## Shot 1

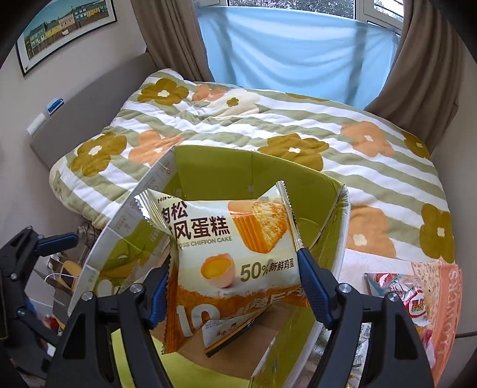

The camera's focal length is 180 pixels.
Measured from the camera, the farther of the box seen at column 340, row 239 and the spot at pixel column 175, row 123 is the spot at pixel column 175, row 123.
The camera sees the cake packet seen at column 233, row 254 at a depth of 94 millimeters.
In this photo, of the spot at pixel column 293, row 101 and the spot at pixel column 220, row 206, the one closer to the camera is the spot at pixel column 220, row 206.
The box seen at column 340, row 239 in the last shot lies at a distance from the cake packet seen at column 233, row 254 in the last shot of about 111 millimeters.
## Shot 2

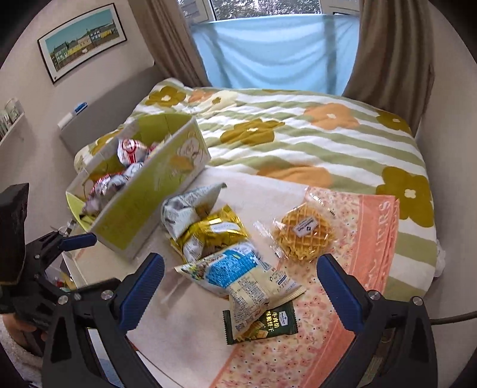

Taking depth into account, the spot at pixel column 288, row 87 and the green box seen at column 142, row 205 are 1399 millimeters apart.
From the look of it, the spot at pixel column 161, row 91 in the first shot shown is 894 millimeters from the camera.
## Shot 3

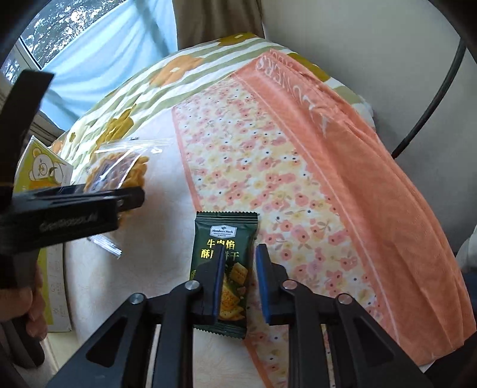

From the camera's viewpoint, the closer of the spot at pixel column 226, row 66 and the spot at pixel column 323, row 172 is the spot at pixel column 323, row 172.
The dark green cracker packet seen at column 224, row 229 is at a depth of 138 millimeters.
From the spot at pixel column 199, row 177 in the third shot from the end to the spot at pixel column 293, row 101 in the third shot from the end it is 817 millimeters.
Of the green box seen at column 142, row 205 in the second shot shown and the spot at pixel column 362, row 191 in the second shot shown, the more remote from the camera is the spot at pixel column 362, row 191 in the second shot shown.
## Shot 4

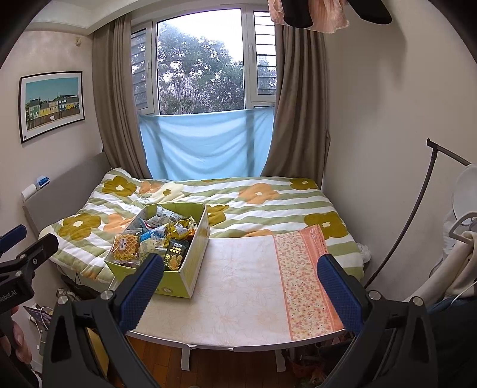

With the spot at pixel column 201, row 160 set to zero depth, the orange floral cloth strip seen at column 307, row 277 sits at -1265 millimeters.
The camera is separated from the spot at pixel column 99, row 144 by 1512 millimeters.
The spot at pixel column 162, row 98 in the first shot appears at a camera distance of 872 millimeters.
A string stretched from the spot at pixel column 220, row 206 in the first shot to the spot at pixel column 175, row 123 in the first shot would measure 891 millimeters.
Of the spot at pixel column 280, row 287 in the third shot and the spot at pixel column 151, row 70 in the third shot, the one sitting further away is the spot at pixel column 151, row 70 in the third shot.
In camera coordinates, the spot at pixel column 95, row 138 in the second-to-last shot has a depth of 614 millimeters.
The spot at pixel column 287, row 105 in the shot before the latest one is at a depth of 180 millimeters.
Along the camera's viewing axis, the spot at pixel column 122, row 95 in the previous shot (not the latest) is 691 millimeters out.
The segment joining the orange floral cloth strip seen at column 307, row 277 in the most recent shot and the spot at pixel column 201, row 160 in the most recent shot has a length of 1527 millimeters.
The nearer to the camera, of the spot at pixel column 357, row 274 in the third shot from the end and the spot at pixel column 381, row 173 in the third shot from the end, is the spot at pixel column 357, row 274 in the third shot from the end.
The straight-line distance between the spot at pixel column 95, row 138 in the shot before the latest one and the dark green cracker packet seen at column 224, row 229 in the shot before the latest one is 867 millimeters.
